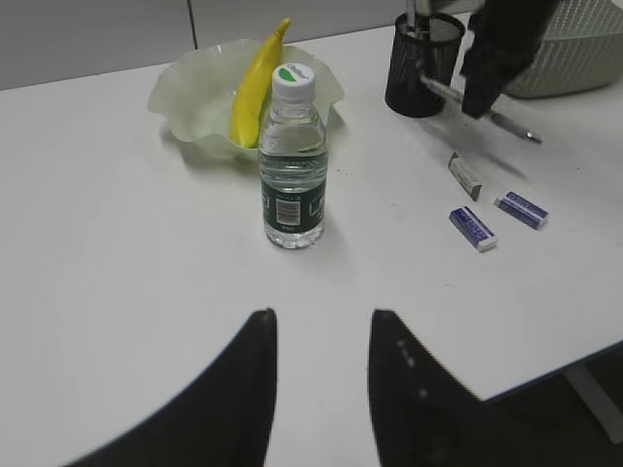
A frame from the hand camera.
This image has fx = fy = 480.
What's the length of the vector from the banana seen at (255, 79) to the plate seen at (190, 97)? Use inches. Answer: 3.3 inches
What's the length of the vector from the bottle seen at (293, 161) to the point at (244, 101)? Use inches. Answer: 8.0 inches
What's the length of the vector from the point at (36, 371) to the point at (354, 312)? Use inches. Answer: 9.9 inches
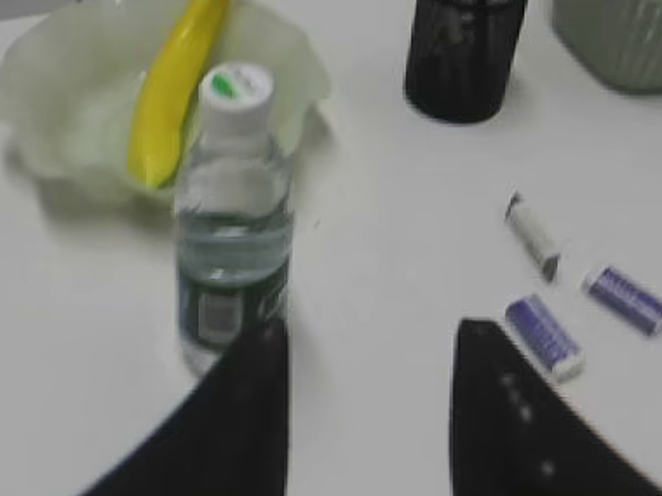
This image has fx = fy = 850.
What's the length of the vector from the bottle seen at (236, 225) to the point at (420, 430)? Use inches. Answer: 5.5 inches
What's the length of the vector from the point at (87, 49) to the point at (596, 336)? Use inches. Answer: 14.9 inches
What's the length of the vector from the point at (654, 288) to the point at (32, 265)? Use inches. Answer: 14.1 inches
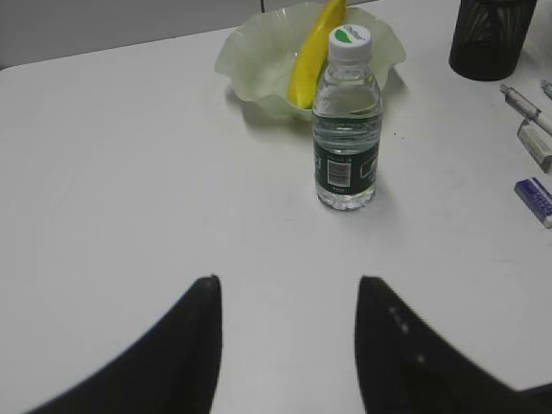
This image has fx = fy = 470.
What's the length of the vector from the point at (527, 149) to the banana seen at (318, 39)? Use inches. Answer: 10.3 inches
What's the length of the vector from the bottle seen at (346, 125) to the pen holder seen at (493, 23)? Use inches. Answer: 10.5 inches
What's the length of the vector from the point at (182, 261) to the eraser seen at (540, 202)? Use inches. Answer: 12.9 inches
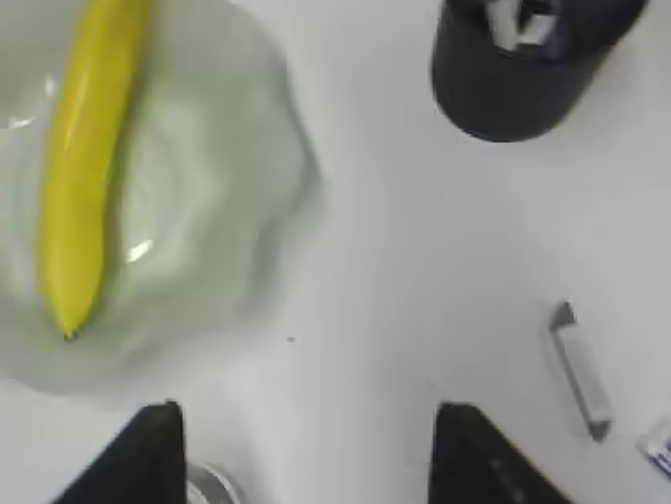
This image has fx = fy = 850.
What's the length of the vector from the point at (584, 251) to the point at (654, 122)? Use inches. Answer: 2.9 inches
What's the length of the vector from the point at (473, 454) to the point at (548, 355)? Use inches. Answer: 12.9 inches
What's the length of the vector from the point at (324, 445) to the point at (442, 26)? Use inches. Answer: 8.0 inches
